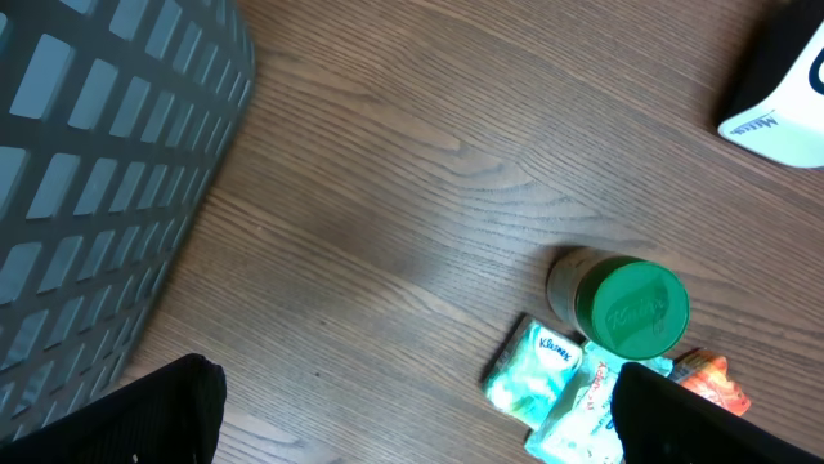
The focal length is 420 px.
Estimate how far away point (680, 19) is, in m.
0.340
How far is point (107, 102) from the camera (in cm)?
15.9
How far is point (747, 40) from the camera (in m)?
0.342
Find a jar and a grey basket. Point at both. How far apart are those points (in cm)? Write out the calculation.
Jar: at (616, 295), depth ≈ 26.6 cm
Grey basket: at (126, 71), depth ≈ 16.2 cm
Gap in the image plane ≈ 26.3 cm
Depth gap = 26.6 − 16.2 = 10.4 cm
Straight-line distance = √(gap in the image plane² + depth gap²) = √(26.3² + 10.4²) = 28.3 cm
